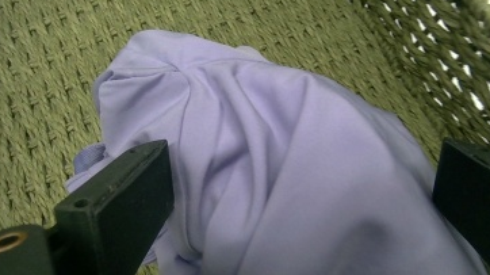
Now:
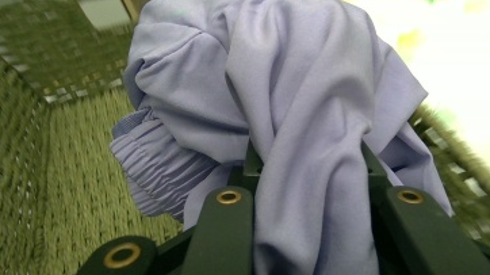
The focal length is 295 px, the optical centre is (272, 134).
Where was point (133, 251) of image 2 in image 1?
on the gripper
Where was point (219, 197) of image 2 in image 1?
on the gripper
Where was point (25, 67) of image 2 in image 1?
out of view
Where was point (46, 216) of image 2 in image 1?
out of view
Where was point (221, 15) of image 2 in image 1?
moved
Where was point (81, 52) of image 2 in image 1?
out of view
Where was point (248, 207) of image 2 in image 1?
on the gripper
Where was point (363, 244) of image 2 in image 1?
out of view
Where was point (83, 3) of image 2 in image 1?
out of view
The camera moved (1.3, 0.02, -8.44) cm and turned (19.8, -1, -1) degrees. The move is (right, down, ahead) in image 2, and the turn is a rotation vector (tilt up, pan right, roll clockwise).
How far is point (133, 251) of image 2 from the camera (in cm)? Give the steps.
Match in image 1: it moves with the camera, so can't triangulate
Estimated depth ≈ 6.1 cm
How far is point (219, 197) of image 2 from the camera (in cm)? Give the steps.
Match in image 1: it moves with the camera, so can't triangulate
Estimated depth ≈ 7.4 cm
